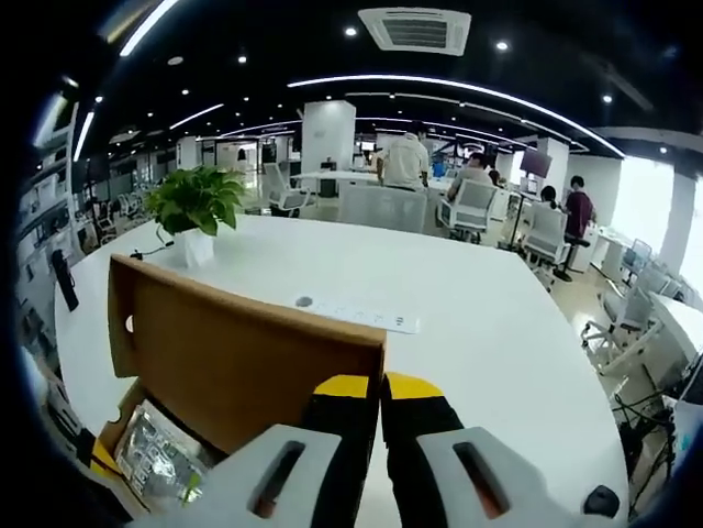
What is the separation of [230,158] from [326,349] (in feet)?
21.43

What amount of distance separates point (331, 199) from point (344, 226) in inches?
156.64

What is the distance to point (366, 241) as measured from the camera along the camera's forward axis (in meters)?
0.87

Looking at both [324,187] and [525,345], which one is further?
[324,187]

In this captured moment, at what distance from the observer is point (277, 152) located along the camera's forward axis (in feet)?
17.07

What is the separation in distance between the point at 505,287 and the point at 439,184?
304.3 centimetres

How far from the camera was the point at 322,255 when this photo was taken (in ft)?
2.41

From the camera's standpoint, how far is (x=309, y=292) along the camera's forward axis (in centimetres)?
54.6

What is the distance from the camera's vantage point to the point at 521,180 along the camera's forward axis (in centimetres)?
269.0

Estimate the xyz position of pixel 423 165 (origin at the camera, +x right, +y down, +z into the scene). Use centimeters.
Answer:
(61.5, -114.6, 234.8)

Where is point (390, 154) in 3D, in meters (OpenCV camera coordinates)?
(0.242, -1.233, 2.286)

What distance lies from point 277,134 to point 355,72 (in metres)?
3.18

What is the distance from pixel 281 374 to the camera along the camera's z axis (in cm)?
11.9

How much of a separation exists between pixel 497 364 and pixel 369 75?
4404 mm

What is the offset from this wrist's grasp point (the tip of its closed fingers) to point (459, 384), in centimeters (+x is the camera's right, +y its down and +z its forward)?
(14.1, 13.7, 20.2)

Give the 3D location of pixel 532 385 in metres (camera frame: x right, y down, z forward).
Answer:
(0.304, 0.216, 0.308)

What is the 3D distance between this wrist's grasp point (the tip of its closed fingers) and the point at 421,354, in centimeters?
29.5

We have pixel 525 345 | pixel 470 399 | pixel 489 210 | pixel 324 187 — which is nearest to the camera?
pixel 470 399

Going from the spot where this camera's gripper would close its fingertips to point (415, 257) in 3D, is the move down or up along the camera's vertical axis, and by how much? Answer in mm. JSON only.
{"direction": "up", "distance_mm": 91}

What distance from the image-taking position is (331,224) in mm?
1027

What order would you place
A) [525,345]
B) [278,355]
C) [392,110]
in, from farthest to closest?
[392,110], [525,345], [278,355]

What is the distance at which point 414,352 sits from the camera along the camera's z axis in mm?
397

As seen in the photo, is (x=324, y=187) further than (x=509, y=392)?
Yes

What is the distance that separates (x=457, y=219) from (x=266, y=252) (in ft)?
6.79

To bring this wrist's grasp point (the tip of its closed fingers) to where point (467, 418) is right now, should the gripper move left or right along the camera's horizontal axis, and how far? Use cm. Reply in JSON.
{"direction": "right", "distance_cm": 13.7}

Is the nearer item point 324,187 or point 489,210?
point 489,210

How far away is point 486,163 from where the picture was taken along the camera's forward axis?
2.26m
